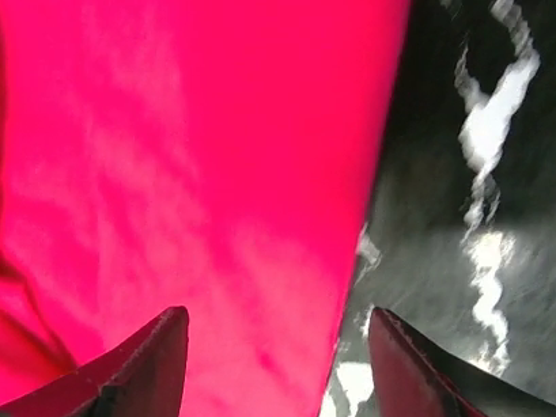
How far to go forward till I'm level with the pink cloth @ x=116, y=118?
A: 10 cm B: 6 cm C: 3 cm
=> B
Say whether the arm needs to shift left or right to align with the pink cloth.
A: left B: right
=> A
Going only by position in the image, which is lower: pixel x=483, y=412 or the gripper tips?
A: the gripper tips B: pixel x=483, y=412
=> B
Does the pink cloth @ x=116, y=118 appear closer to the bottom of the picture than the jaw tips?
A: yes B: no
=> B
